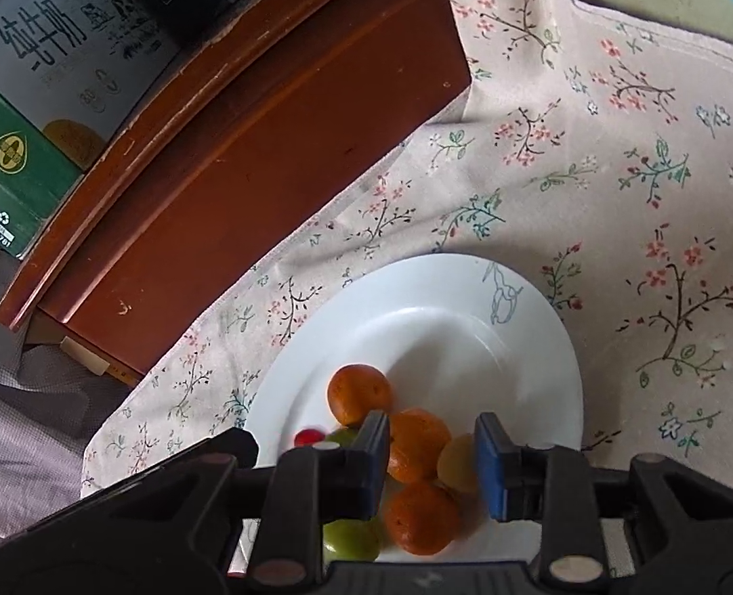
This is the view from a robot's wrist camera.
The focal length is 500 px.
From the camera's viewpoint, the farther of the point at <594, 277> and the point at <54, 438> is the point at <54, 438>.
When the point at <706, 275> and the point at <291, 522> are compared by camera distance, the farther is the point at <706, 275>.
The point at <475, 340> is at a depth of 24.2 centimeters.
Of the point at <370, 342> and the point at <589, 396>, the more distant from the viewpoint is the point at <370, 342>.
